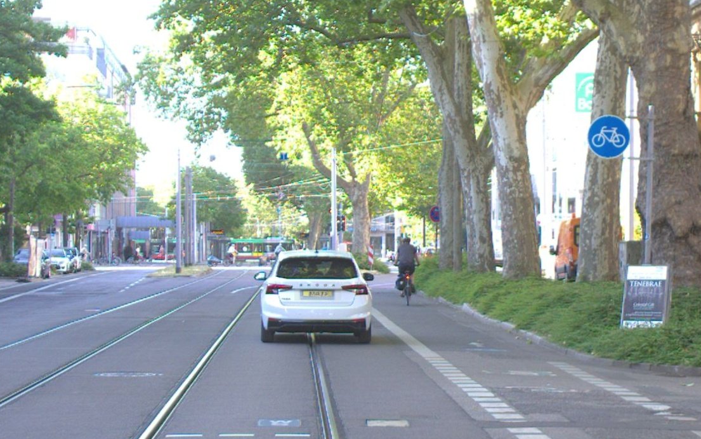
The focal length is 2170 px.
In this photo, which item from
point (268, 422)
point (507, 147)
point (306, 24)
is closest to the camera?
point (268, 422)

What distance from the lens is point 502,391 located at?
72.1 ft

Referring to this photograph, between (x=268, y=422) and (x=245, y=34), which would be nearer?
(x=268, y=422)

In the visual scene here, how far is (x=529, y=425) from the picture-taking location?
18177 mm

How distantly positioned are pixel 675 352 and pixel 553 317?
9701 mm

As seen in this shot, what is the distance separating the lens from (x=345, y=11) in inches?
2751

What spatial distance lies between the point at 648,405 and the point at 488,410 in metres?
1.74

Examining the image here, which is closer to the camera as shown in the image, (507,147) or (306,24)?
(507,147)

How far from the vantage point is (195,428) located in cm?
1763

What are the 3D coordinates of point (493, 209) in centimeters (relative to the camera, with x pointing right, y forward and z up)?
(396, 6016, 27)

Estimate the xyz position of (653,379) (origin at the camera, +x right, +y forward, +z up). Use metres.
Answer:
(3.50, 25.15, -1.84)

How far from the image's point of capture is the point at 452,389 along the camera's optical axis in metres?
22.4

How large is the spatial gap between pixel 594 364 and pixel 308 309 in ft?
20.3

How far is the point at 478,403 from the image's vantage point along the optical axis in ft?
67.3

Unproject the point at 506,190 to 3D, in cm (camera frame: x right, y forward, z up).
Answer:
(432, 6039, 78)

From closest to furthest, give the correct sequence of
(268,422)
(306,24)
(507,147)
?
(268,422) → (507,147) → (306,24)

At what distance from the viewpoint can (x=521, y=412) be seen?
19.5 metres

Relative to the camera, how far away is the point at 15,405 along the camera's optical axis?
1970cm

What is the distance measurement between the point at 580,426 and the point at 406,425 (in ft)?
4.73

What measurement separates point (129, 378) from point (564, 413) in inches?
232

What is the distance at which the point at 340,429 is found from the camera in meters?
17.7

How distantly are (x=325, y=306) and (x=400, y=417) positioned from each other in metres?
13.5
